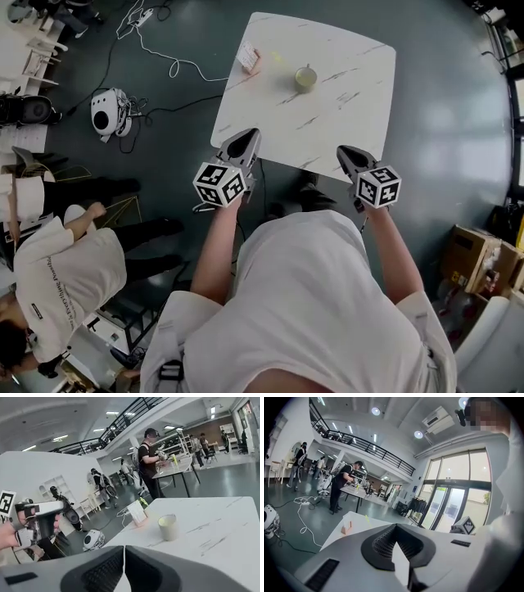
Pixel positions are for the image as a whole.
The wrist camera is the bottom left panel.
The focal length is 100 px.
camera depth of the cup at x=168, y=527:
382 millimeters
the cup at x=168, y=527 maximum length:
119 millimeters
